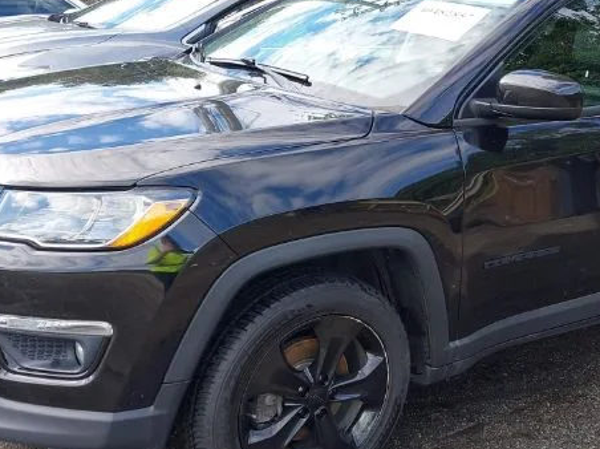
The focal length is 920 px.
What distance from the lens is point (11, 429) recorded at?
2580 millimetres

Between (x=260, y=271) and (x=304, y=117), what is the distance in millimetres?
565

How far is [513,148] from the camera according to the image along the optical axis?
3096mm

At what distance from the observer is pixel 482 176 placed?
302 cm

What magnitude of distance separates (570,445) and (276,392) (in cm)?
130

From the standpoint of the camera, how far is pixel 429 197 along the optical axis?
2.91 metres

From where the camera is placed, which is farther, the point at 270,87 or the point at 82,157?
the point at 270,87

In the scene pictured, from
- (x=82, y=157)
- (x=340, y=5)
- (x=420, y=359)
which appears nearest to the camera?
(x=82, y=157)

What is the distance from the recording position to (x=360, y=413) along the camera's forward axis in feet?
9.94

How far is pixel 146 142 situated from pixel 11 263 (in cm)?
50

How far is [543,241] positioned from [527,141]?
0.37 meters

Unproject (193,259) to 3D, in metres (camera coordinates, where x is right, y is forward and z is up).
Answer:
(-0.29, 2.51, -0.10)

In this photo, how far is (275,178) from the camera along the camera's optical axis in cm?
265

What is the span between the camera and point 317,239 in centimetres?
272

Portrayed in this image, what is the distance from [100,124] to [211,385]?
2.78ft

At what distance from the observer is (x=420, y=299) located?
3.01 metres

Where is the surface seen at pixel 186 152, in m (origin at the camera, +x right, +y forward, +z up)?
(-0.32, 2.62, 0.20)

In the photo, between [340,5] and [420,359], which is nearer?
[420,359]

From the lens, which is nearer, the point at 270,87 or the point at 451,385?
the point at 270,87

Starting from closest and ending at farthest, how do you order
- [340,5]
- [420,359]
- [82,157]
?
1. [82,157]
2. [420,359]
3. [340,5]

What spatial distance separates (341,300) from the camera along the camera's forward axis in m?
2.82

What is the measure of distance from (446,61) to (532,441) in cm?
148

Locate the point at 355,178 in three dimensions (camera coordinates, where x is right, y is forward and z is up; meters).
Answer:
(0.17, 2.78, 0.14)
